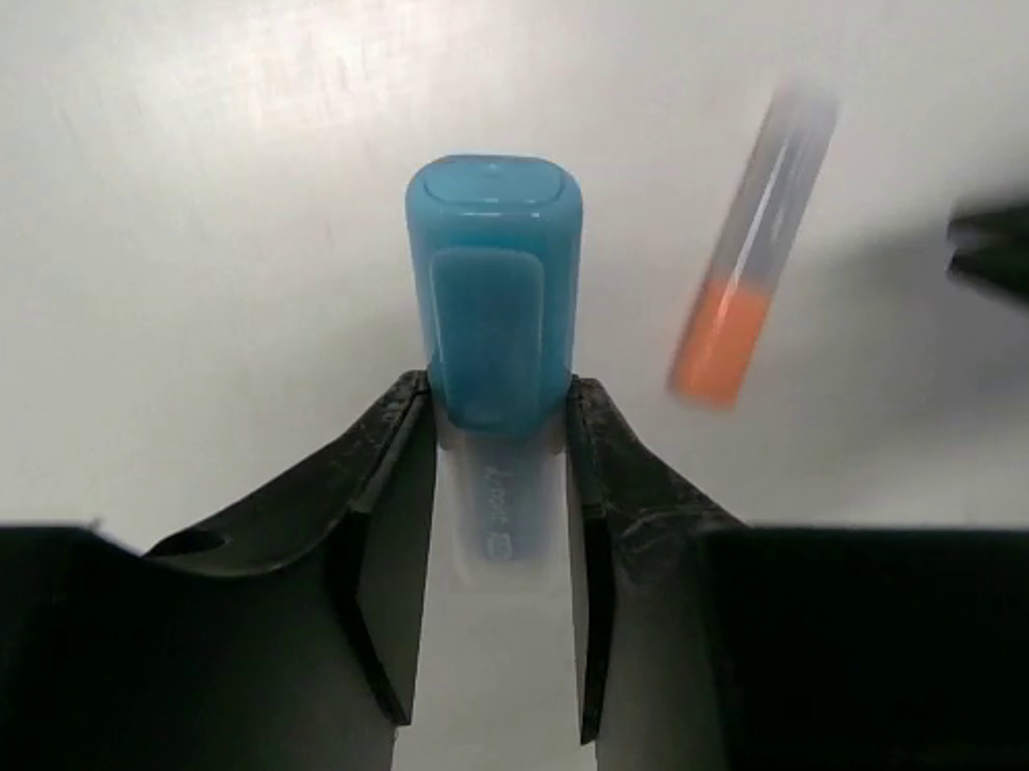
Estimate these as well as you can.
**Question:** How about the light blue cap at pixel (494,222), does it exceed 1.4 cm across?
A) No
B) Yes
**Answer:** B

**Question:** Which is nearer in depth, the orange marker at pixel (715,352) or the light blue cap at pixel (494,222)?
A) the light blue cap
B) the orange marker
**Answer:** A

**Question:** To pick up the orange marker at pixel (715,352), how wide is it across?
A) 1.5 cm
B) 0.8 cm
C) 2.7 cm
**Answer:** C

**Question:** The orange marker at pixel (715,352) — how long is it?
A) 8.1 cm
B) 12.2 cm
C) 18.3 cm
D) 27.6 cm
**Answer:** B

